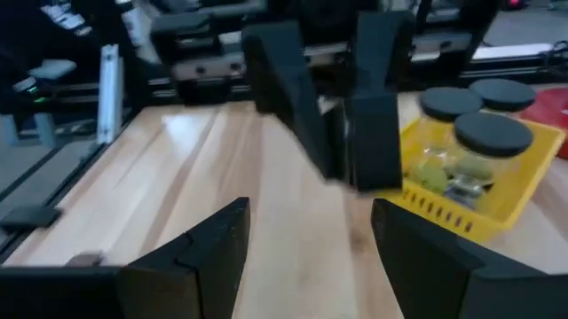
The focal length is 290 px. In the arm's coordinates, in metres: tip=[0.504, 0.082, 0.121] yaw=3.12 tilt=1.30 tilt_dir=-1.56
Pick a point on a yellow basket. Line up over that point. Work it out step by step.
Yellow basket: pixel (476, 225)
Where the gripper would land: below the image
Gap right in the image ≈ 0.117 m
Gap up in the image ≈ 0.061 m
Image right, in the arm's axes = (cos(yaw), sin(yaw)) = (cos(3.12), sin(3.12)) = (-1.000, 0.022)
Image up, in the arm's axes = (-sin(yaw), cos(yaw)) = (-0.022, -1.000)
Move = gap right × image right + gap up × image up = 0.117 × (-1.000, 0.022) + 0.061 × (-0.022, -1.000) = (-0.118, -0.058) m
New position = tip + move = (0.504, 0.082) + (-0.118, -0.058) = (0.386, 0.024) m
Length of the move = √((-0.118)² + (-0.058)²) = 0.131 m
Already lined up (within 0.02 m)? 0.131 ≥ 0.02, so no
